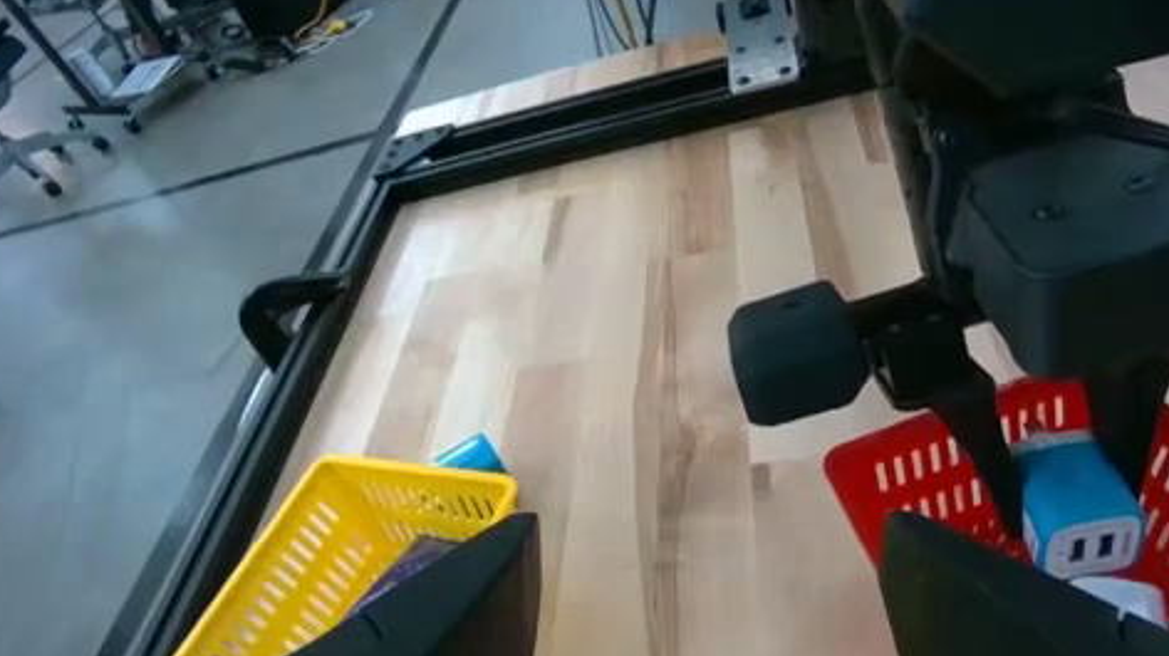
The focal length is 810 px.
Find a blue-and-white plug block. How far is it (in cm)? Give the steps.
Location: (1078, 506)
Edge pixels: (1071, 435), (1088, 572)
Size in pixels = √((1088 - 1071)² + (572 - 435)²) = 138 px
True size ≈ 4.5 cm
Distance = focal length × true size / size in pixels = 810 × 4.5 / 138 = 26.4 cm
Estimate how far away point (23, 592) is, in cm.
180.0
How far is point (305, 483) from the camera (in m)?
0.360
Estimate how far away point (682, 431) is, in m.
0.394
